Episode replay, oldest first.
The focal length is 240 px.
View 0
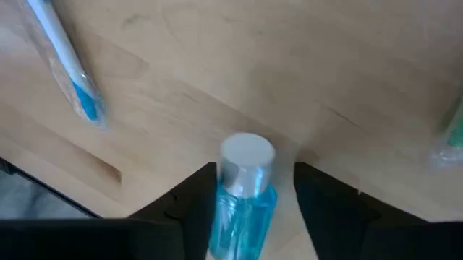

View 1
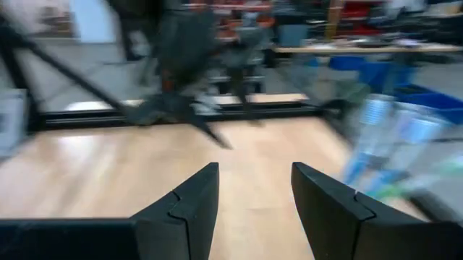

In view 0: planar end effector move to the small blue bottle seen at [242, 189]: left 0.006 metres; down 0.003 metres
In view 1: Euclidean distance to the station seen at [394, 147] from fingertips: 0.242 metres
